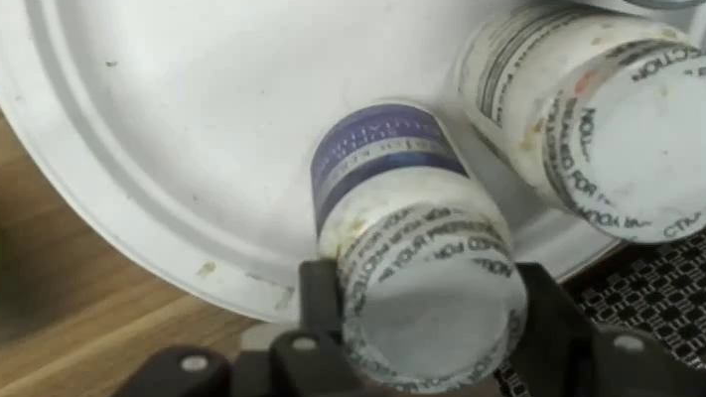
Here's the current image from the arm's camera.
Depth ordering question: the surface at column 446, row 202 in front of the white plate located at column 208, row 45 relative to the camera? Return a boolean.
true
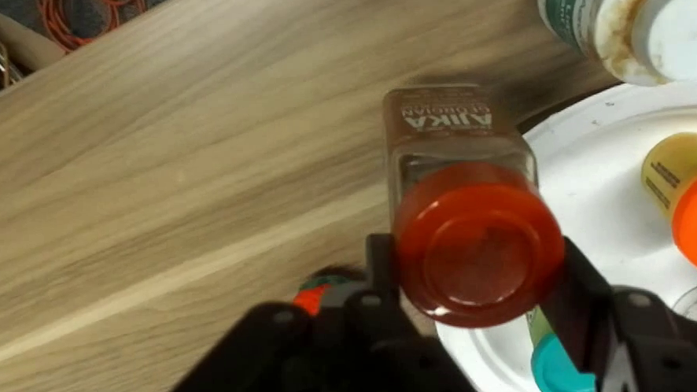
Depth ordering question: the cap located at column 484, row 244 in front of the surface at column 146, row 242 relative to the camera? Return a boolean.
true
